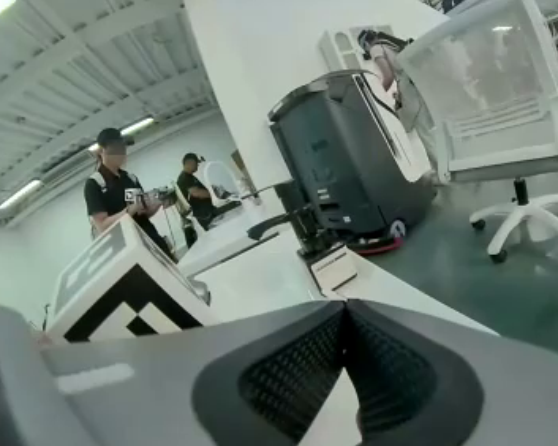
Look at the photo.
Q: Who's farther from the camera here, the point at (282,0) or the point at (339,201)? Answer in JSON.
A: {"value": "point at (282,0)"}
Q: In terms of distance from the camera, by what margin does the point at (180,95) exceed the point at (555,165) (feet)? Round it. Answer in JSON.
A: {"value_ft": 11}
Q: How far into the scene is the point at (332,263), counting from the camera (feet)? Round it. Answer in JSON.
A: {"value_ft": 1}
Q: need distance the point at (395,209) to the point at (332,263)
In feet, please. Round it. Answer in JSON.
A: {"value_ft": 3}
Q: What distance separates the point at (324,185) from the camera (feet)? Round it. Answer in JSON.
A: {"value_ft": 4}
